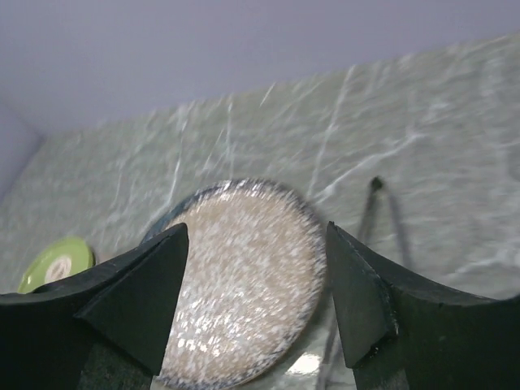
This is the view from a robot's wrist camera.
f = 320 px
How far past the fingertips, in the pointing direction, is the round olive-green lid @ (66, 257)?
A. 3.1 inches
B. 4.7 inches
B
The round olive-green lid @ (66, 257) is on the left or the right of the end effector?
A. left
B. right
A
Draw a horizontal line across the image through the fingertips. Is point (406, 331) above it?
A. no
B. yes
A
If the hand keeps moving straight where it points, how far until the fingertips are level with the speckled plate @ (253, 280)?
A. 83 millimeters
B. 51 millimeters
A
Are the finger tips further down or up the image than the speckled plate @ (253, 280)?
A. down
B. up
B
